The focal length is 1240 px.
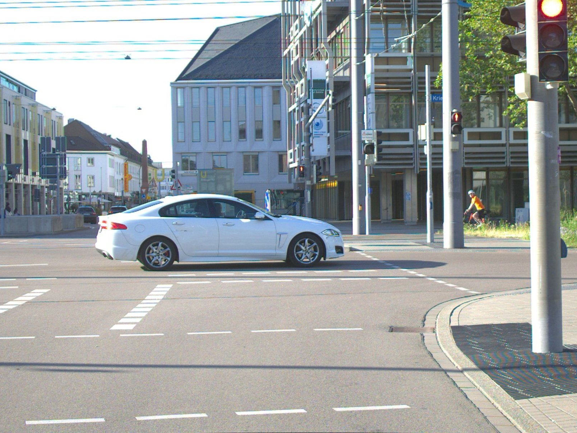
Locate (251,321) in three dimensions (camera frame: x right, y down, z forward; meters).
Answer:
(-0.43, 1.21, 14.42)

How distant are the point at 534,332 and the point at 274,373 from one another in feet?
12.8

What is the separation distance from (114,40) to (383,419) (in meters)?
26.9

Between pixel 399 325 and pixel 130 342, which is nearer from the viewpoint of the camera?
pixel 130 342

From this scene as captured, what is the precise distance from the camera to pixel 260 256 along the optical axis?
78.8 ft

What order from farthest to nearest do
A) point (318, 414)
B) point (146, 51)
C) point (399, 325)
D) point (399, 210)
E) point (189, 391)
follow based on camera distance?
1. point (399, 210)
2. point (146, 51)
3. point (399, 325)
4. point (189, 391)
5. point (318, 414)

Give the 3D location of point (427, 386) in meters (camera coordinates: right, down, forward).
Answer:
(1.09, 1.32, 9.67)

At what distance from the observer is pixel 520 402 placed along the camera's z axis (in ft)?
28.9

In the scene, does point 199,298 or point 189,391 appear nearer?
point 189,391

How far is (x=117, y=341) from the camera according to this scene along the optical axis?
12519 mm

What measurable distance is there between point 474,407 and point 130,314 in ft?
24.2

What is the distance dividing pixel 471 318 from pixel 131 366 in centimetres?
521

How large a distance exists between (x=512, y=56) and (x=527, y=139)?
9631 mm

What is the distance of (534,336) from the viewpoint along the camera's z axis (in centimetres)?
1300

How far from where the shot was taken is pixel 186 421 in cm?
829

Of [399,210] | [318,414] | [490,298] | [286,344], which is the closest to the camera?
[318,414]

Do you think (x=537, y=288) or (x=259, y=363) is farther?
(x=537, y=288)

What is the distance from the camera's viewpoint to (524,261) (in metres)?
25.4

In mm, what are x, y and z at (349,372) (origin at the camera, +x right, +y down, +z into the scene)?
(520, 1318, 10483)

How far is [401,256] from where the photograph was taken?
26538 millimetres

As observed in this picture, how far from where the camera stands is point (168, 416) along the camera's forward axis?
8.46 metres

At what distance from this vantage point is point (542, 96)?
6162 centimetres

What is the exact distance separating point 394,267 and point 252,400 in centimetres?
1521
